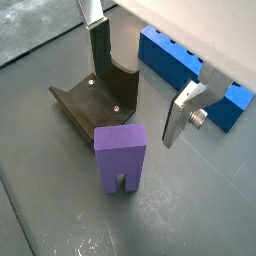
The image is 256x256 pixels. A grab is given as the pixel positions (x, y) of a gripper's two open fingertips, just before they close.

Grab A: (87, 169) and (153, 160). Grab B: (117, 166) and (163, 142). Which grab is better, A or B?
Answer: A

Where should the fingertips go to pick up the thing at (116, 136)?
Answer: [[84, 162], [155, 154]]

